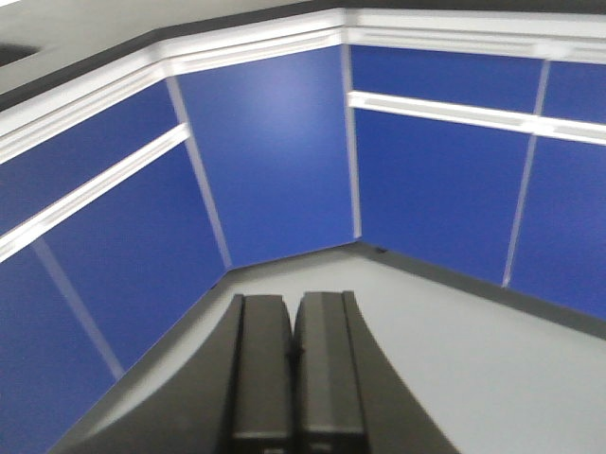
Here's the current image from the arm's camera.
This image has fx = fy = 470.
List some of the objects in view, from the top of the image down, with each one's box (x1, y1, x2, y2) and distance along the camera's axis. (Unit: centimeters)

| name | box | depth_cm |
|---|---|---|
| blue kitchen cabinet | [351, 45, 542, 113] | 87.0 |
| blue kitchen cabinet | [179, 46, 353, 267] | 110.3 |
| blue kitchen cabinet | [543, 61, 606, 123] | 81.2 |
| blue kitchen cabinet | [0, 81, 178, 235] | 80.7 |
| blue kitchen cabinet | [356, 110, 528, 284] | 109.7 |
| blue kitchen cabinet | [511, 138, 606, 319] | 101.8 |
| blue kitchen cabinet | [45, 145, 224, 368] | 104.0 |
| blue kitchen cabinet | [0, 248, 114, 454] | 92.2 |

